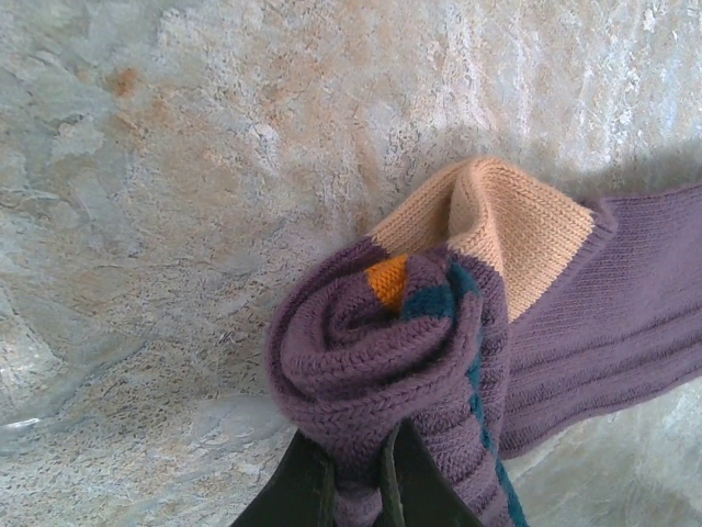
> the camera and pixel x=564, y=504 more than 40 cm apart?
no
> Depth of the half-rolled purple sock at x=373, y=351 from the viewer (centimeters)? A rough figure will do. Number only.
8
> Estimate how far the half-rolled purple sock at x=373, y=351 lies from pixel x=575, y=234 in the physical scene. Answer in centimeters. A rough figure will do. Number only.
6
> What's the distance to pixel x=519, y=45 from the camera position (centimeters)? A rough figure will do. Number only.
10
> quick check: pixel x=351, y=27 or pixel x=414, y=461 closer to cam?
pixel x=414, y=461
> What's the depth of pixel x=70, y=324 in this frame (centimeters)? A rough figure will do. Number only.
8
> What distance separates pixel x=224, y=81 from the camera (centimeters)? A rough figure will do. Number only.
8
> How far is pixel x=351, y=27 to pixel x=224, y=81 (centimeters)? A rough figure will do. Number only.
3
